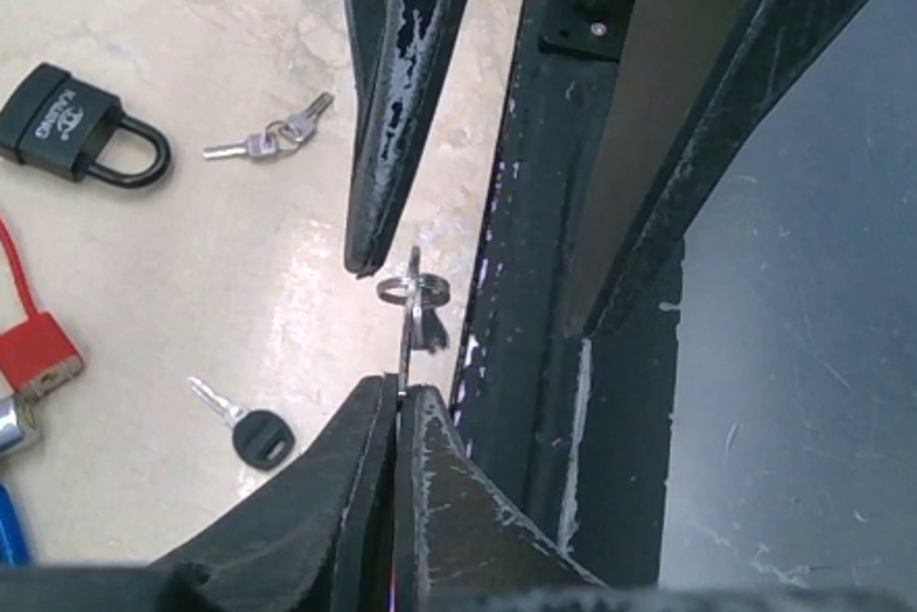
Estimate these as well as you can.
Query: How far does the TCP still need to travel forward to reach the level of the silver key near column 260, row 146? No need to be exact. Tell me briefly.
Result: Looks like 30 centimetres.
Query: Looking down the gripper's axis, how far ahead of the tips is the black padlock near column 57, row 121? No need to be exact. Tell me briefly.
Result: 29 centimetres or so.
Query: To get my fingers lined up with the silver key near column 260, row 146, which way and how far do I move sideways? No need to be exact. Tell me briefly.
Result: From here, 10 centimetres to the left.
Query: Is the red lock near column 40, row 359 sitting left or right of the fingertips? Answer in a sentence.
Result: The answer is left.
